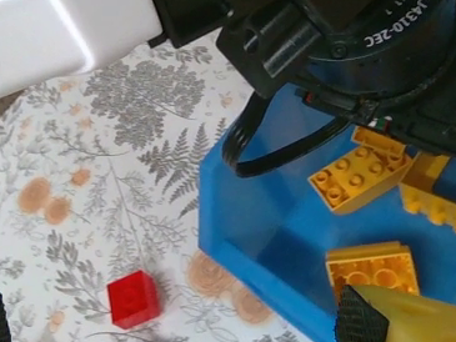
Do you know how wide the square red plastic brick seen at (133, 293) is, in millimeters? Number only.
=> 35
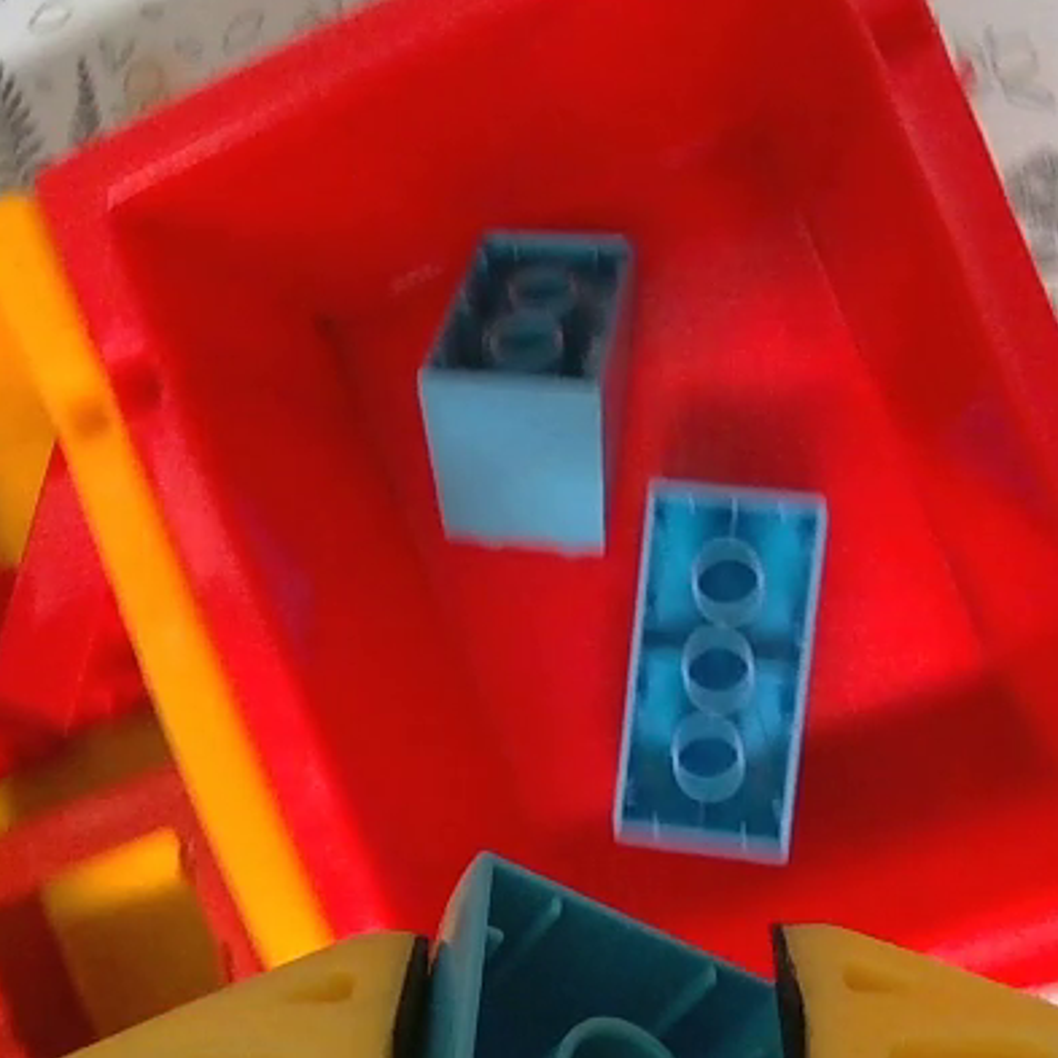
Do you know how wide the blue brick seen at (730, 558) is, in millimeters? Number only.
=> 32
